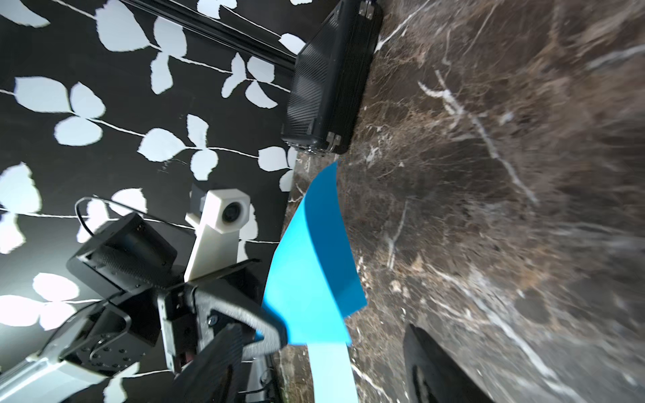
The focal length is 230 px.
(1) Test item: indicate whether the black case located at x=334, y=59 is located left or right of the gripper. Answer in a sentence.
Solution: Relative to my fingers, the black case is on my right.
(2) Do you know how far the fingertips are from the blue paper located at x=314, y=293? Answer in a sentence.
Solution: The separation between the fingertips and the blue paper located at x=314, y=293 measures 33 millimetres.
(3) Based on the wrist camera, what up or down move of the end effector aligns it with the black case? Answer in a sentence.
Solution: The gripper's vertical error to the black case, expressed in its own frame, is 121 millimetres up.
(4) How much farther forward along the gripper's pointing direction is the black case than the fingertips? Answer in a sentence.
Solution: For the fingertips to be even with the black case, the arm must advance 322 millimetres.
